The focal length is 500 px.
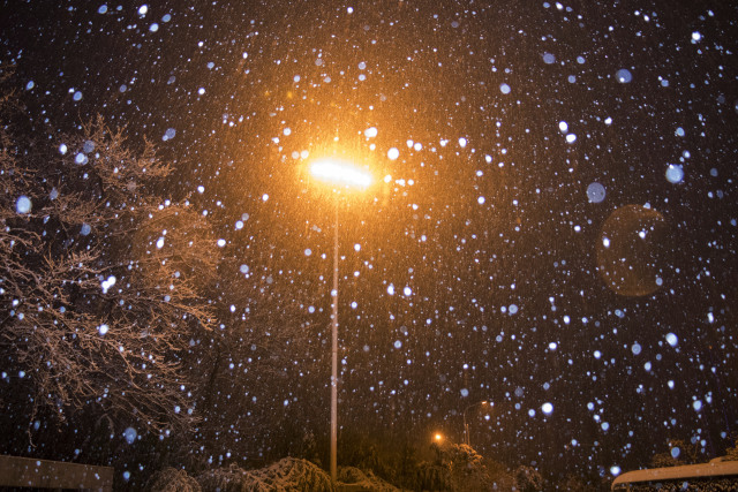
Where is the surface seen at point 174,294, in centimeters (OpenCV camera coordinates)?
(-420, 105, 1076)

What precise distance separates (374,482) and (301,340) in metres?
5.46

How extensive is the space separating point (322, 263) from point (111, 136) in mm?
8900

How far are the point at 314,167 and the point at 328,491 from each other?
8632 mm

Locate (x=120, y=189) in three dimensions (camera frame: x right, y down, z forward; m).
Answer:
(-5.83, -1.32, 11.68)

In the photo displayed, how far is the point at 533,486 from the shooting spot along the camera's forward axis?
2894cm

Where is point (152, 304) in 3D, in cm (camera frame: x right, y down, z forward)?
(-455, 124, 1048)

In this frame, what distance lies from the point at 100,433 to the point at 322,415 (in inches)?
336

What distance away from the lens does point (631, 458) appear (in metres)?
73.0

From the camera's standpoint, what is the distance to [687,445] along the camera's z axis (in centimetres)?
4147

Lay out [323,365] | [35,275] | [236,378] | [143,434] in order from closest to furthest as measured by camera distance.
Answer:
[35,275] < [143,434] < [236,378] < [323,365]

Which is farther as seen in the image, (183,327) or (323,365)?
(323,365)

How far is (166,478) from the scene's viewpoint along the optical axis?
10266 millimetres

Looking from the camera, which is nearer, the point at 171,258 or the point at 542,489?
the point at 171,258

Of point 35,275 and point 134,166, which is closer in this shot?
point 35,275

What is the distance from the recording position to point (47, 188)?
1074cm

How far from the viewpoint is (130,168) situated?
11.7 meters

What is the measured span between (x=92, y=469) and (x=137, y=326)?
4.31 meters

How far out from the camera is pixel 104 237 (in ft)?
36.2

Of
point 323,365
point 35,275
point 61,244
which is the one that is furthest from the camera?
point 323,365

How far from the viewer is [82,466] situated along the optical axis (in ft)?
19.9

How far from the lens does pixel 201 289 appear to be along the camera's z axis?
14.2 meters

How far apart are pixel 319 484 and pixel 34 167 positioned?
954 centimetres
